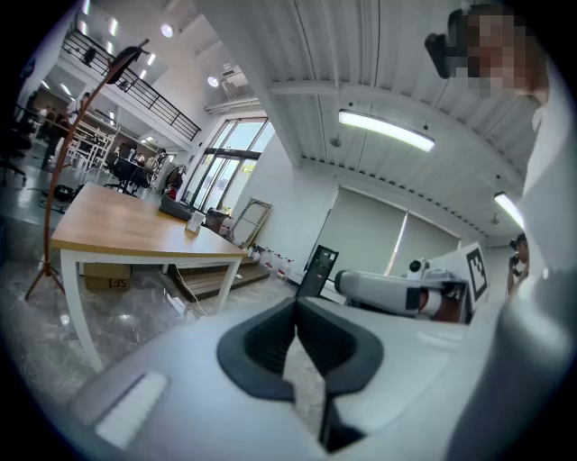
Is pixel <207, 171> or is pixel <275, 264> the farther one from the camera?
pixel <207, 171>
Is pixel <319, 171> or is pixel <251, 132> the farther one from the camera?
pixel <251, 132>
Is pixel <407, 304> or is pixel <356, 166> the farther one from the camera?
pixel <356, 166>
